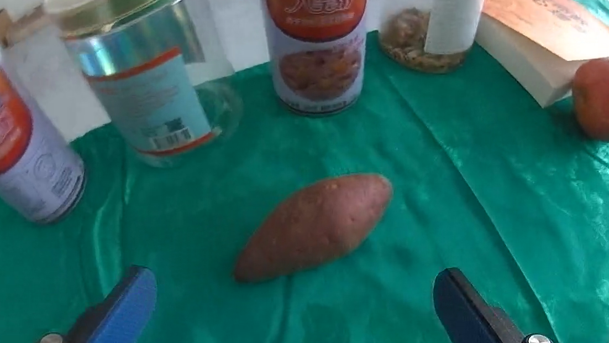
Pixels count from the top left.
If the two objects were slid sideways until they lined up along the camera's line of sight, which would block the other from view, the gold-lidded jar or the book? the gold-lidded jar
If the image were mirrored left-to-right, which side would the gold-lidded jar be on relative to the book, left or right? right
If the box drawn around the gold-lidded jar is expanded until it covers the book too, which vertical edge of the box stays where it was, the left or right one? left
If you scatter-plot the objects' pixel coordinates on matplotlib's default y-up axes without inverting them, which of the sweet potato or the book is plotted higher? the sweet potato
